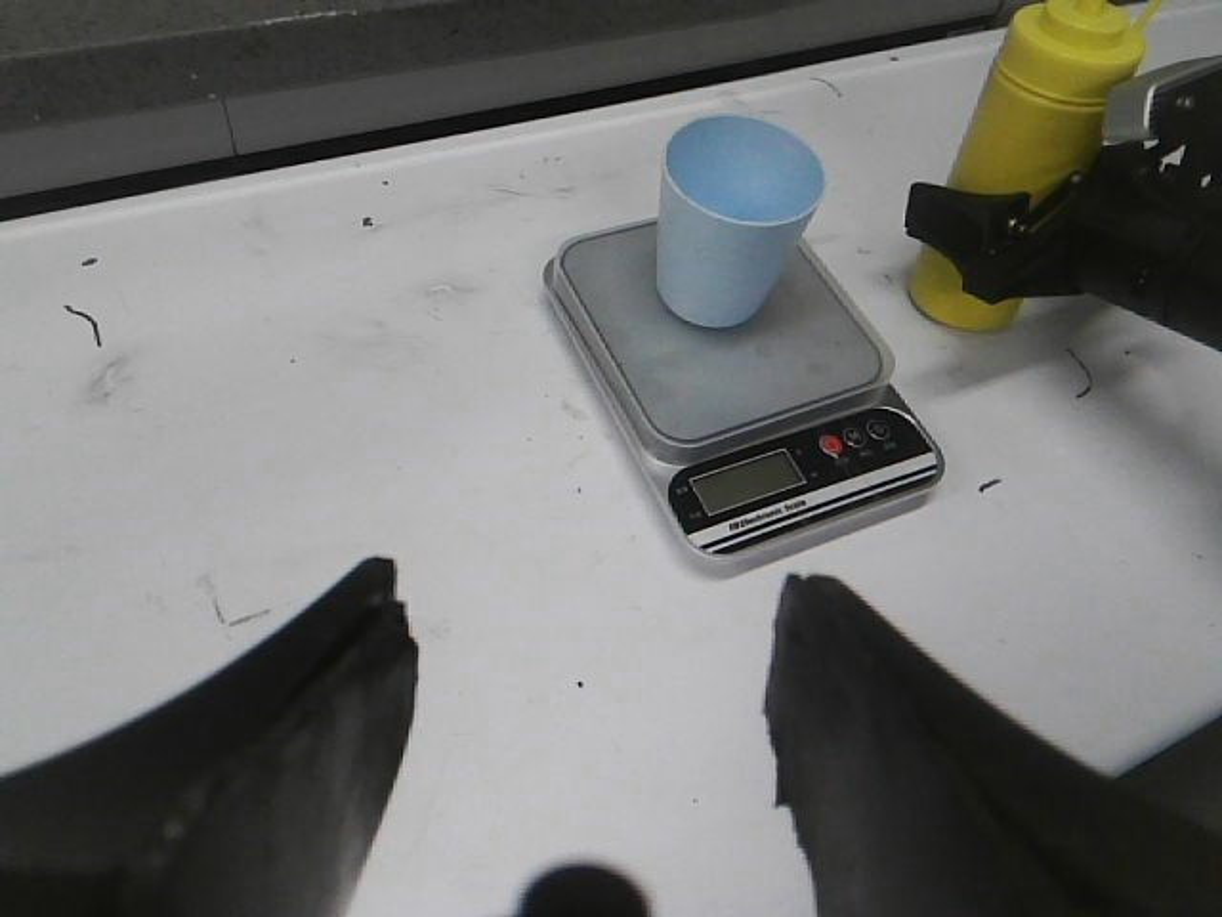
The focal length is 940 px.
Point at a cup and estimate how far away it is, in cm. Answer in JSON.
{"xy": [739, 180], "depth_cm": 45.8}
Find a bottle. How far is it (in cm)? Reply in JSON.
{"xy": [1066, 48], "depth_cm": 42.8}
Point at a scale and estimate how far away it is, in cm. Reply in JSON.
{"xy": [774, 440], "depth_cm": 46.1}
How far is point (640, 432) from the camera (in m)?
0.448
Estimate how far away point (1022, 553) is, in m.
0.467
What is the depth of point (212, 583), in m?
0.408
